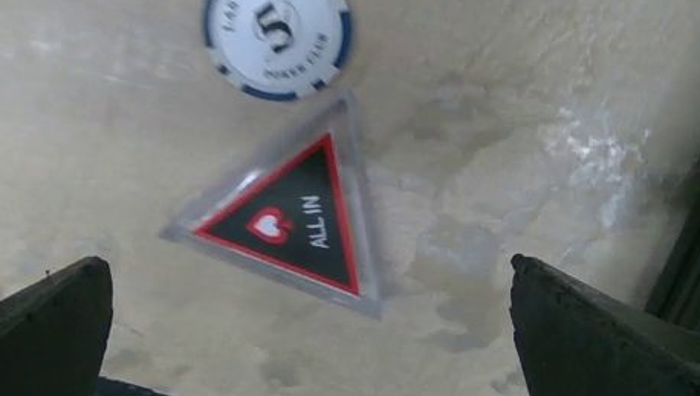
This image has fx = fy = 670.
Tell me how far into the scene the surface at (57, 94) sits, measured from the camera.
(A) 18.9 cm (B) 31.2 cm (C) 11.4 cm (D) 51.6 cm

A

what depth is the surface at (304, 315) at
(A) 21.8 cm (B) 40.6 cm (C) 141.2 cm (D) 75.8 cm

A

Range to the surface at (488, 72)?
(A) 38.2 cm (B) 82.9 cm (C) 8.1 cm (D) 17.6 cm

D

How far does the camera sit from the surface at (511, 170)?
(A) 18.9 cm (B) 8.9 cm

A

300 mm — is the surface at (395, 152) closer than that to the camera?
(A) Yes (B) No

A

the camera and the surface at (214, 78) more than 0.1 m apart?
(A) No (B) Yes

B

